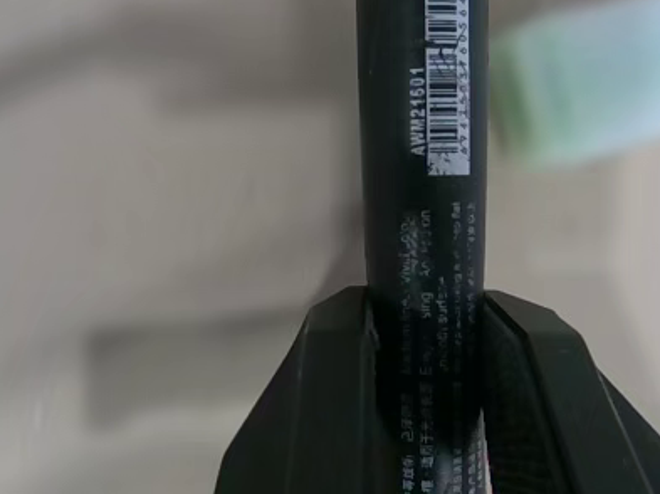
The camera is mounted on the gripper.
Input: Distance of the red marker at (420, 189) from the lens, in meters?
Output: about 0.088 m
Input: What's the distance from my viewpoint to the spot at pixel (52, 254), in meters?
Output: about 0.097 m
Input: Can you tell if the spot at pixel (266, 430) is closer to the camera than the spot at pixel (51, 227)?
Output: yep
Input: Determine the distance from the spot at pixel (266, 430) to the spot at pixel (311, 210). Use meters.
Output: about 0.042 m
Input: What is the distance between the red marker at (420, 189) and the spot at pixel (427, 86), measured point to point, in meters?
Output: about 0.013 m
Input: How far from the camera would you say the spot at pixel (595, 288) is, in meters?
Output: about 0.110 m
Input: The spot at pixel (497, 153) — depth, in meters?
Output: about 0.105 m
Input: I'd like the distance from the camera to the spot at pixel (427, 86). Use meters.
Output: about 0.086 m
